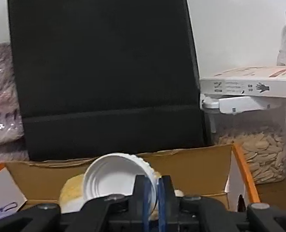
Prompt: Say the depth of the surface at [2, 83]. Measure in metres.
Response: Approx. 0.428 metres.

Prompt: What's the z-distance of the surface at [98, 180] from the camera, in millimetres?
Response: Approx. 157 millimetres.

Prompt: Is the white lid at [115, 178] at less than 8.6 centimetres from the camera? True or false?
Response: False.

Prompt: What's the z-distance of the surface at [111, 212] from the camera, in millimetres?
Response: Approx. 97 millimetres.

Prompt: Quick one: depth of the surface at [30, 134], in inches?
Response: Approx. 17.1 inches.

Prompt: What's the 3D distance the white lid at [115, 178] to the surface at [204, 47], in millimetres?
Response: Approx. 354 millimetres.

